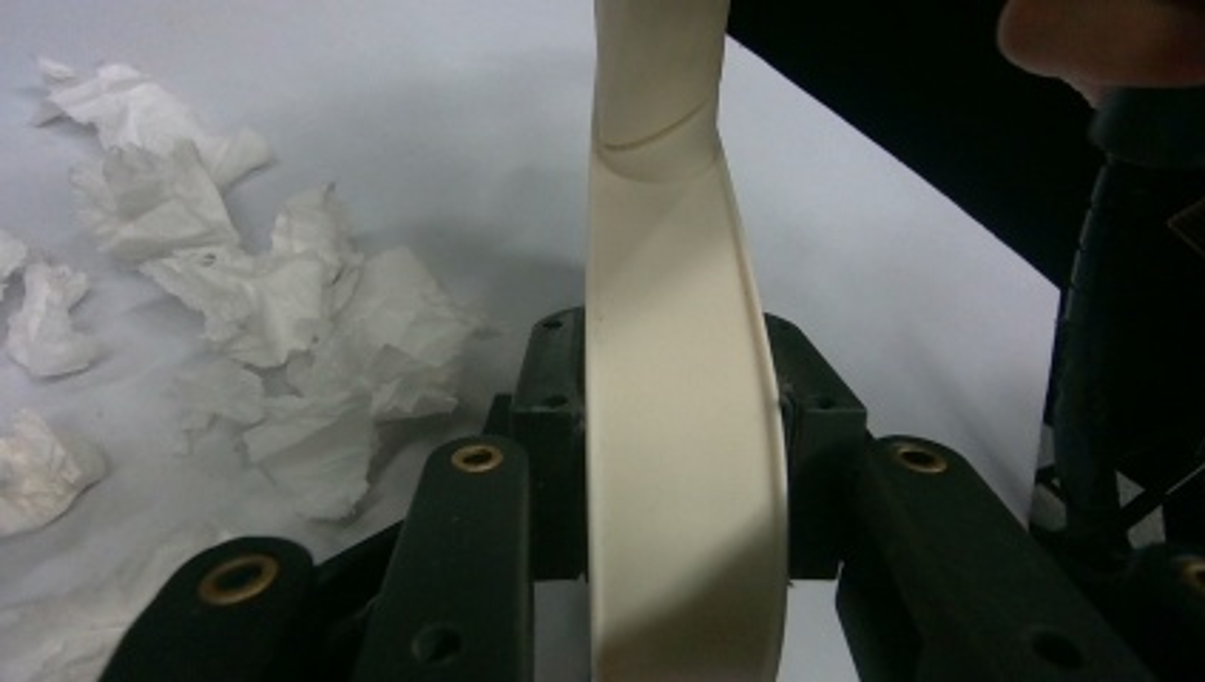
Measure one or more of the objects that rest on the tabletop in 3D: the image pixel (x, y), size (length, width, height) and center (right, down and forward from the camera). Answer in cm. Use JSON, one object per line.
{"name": "crumpled white tissue", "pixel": [137, 203], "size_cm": [4.4, 2.7, 3.1], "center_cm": [-11.2, -3.3, 15.2]}
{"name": "crumpled white tissue", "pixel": [399, 342], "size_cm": [5.5, 3.8, 2.6], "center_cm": [-5.2, -0.5, 16.2]}
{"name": "crumpled white tissue", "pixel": [260, 311], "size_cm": [4.9, 3.5, 2.1], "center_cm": [-8.0, -1.4, 15.9]}

